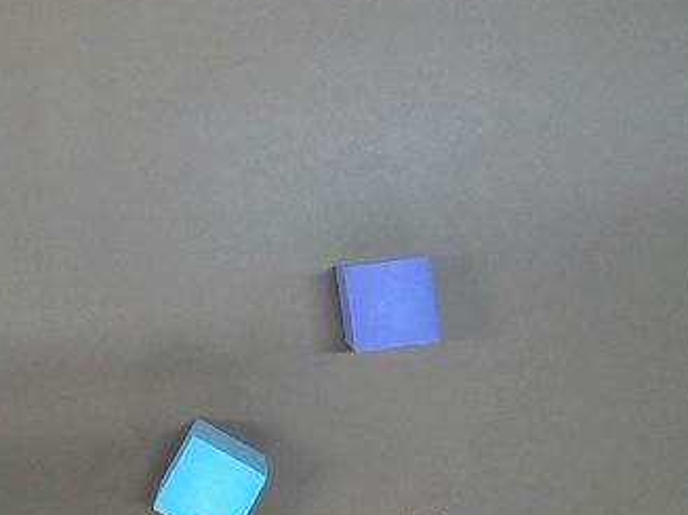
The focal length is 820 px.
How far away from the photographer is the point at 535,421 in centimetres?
65.0

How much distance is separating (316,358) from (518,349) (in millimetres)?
154

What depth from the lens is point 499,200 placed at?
64.4 cm

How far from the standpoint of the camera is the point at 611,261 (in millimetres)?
655

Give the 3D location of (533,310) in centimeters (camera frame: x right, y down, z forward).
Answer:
(14.1, 4.0, 64.8)

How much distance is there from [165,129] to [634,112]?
14.06 inches

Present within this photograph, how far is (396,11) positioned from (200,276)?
252 millimetres

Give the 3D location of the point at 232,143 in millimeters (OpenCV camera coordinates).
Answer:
(-86, -87, 617)

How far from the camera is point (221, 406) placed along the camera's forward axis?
0.62 metres

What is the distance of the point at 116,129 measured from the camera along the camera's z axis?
60.6cm

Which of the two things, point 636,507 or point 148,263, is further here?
point 636,507

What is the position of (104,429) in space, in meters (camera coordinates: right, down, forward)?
(-0.184, 0.133, 0.609)

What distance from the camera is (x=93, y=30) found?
60.2 cm

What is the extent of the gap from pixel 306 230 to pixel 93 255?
0.16 meters

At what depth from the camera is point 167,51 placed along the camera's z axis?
23.98 inches

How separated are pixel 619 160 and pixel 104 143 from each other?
393mm

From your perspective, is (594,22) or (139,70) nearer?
(139,70)

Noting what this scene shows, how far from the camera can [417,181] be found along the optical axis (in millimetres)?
636

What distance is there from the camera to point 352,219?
63.0 centimetres

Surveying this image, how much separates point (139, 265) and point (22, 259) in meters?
0.09
